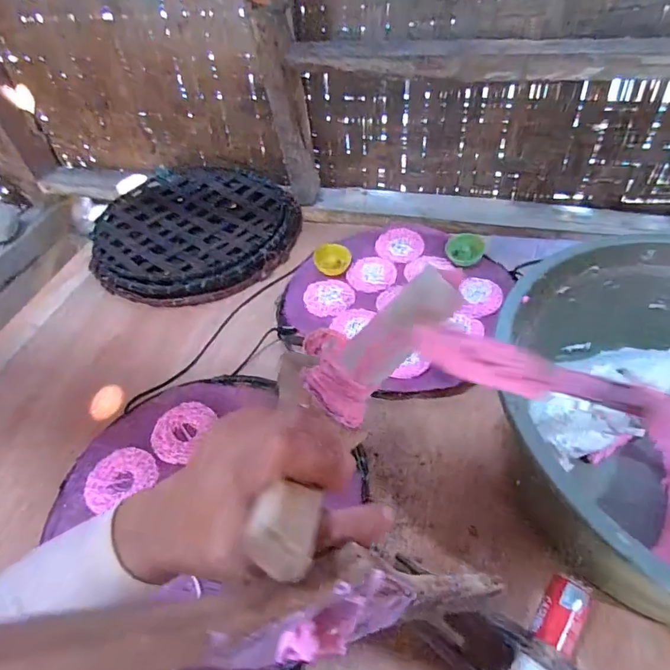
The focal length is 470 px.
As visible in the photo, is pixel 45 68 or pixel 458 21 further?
pixel 45 68

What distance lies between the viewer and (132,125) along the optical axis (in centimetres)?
108.2

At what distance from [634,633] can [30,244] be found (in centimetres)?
134.3

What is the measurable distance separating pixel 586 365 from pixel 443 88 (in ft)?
1.94

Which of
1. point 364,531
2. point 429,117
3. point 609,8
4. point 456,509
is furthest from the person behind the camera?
point 429,117

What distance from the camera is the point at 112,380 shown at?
2.202ft

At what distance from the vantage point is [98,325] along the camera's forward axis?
74.8 cm

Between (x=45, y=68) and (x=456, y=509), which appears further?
(x=45, y=68)

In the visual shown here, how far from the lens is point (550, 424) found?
531 millimetres

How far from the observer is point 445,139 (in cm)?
92.2

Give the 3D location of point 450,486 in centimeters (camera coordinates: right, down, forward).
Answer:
(13.3, 17.5, 54.0)

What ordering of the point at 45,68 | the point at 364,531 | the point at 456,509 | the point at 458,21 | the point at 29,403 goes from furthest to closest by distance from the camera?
the point at 45,68, the point at 458,21, the point at 29,403, the point at 456,509, the point at 364,531

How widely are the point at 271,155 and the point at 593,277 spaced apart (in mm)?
757

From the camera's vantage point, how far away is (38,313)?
78.3cm

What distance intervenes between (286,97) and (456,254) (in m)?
0.42

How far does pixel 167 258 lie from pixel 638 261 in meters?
0.71

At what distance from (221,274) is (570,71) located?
0.62 meters

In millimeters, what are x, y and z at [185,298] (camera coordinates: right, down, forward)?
(-248, -60, 775)

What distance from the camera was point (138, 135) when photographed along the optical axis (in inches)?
43.10

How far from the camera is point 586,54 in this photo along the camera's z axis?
2.218 ft

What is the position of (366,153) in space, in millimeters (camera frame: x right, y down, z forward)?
(67, -384, 987)

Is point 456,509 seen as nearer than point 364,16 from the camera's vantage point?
Yes

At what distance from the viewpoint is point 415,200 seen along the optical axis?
99.9 centimetres
